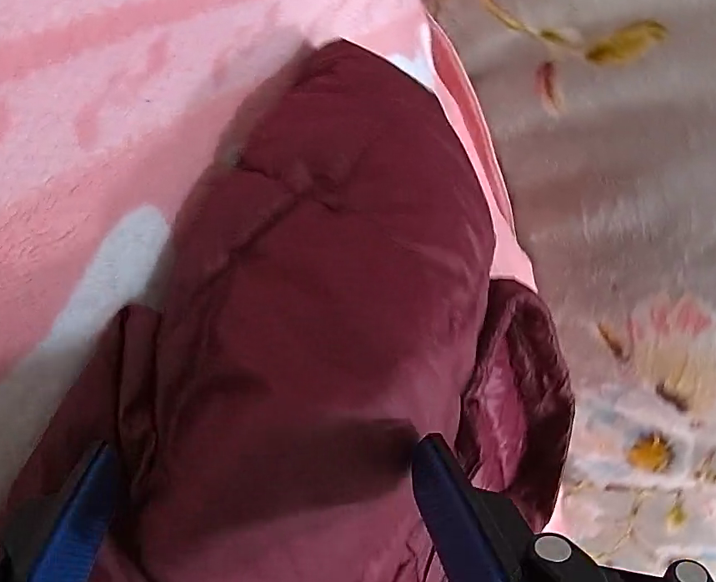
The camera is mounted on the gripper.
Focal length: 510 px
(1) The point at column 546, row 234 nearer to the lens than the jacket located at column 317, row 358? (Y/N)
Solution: N
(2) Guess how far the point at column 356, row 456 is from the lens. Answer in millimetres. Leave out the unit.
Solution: 119
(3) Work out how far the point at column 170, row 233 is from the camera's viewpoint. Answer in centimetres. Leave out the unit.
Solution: 14.4
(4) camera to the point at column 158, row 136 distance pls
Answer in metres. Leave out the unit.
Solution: 0.142
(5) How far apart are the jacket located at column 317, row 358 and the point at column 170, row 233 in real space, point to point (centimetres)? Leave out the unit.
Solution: 5.9
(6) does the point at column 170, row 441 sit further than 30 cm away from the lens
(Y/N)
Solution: N
